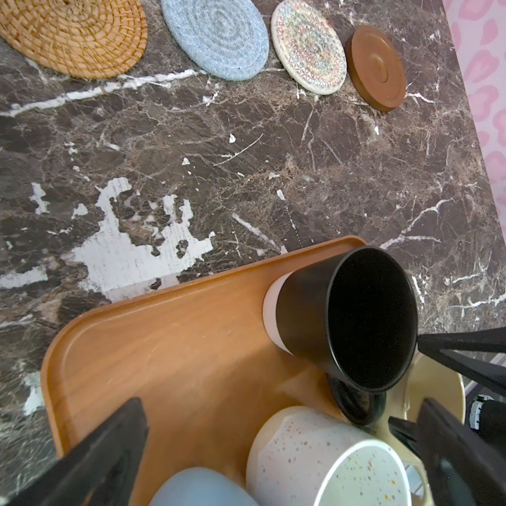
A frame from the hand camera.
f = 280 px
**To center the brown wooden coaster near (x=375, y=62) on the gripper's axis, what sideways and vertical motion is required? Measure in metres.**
right: 0.138 m, up: 0.132 m

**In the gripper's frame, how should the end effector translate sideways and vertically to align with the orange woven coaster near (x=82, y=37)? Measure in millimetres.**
left: 144 mm, up: 127 mm

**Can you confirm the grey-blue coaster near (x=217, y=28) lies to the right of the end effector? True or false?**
false

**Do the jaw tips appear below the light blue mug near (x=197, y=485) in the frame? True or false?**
false

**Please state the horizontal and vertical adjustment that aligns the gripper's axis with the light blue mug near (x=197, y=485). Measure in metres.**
left: 0.050 m, down: 0.119 m

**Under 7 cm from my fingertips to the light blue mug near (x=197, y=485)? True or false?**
false

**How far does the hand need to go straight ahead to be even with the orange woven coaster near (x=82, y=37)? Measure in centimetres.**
19.8 cm

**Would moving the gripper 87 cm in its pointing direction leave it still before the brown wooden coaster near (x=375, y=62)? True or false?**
false

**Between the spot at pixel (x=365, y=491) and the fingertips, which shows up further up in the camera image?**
the fingertips

